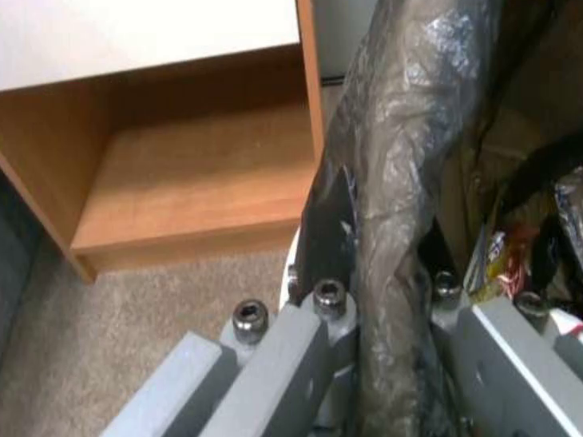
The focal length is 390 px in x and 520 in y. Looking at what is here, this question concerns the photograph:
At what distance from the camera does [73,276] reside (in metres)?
0.55

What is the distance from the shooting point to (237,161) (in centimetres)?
52.8

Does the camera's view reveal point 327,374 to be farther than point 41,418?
No

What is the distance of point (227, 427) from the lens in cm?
6.4

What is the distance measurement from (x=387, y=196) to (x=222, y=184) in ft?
1.44

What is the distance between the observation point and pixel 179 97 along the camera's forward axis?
23.89 inches

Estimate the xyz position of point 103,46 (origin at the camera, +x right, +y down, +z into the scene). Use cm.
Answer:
(-17.4, -12.0, 35.9)

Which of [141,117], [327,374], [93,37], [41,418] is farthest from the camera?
[141,117]

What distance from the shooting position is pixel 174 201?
507 millimetres

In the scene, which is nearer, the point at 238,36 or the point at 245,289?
the point at 238,36

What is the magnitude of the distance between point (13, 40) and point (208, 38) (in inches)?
6.63

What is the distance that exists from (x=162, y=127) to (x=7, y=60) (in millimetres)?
233

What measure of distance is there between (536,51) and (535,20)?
0.01m

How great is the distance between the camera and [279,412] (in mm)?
68

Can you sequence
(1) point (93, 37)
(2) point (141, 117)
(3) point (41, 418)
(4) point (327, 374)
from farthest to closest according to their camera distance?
(2) point (141, 117)
(3) point (41, 418)
(1) point (93, 37)
(4) point (327, 374)

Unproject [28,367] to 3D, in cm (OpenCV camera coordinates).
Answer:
(-32.1, 13.6, 48.9)

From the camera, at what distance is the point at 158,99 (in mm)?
612

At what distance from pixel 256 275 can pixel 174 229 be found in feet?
0.37

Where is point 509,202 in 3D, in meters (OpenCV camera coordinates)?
(0.129, -0.007, 0.222)

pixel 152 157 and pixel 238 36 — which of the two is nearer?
pixel 238 36

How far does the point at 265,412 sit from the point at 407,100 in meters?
0.06

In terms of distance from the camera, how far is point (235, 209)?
1.606 feet

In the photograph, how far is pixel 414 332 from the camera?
0.09m
